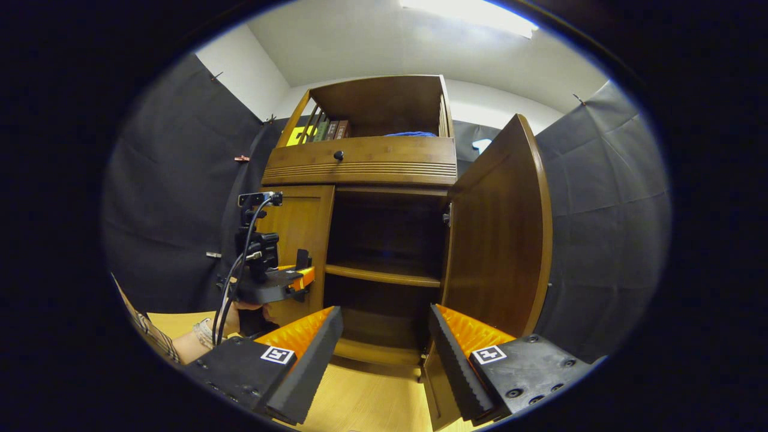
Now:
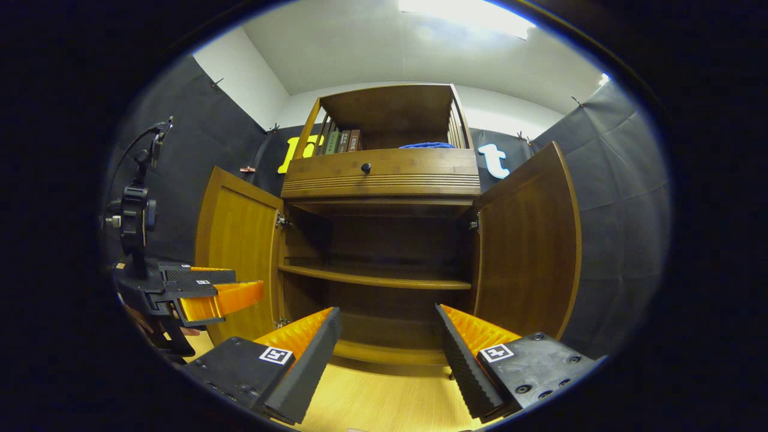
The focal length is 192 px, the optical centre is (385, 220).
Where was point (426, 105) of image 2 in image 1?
[415, 97]
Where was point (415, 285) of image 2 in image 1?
[380, 278]
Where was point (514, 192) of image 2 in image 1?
[481, 179]
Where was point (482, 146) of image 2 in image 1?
[477, 140]
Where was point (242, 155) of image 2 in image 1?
[237, 145]
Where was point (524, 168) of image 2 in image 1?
[491, 150]
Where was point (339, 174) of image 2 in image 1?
[313, 162]
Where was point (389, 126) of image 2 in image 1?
[379, 117]
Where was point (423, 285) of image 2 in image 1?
[388, 278]
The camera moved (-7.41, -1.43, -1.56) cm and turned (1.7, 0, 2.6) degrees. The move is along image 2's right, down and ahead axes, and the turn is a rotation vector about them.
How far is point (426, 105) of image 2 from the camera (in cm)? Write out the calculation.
Match in image 1: (415, 97)
Lens distortion: too large to triangulate
Estimated depth ≈ 68.5 cm
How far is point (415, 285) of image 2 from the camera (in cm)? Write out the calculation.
Match in image 1: (380, 278)
Lens distortion: too large to triangulate
Estimated depth ≈ 42.5 cm
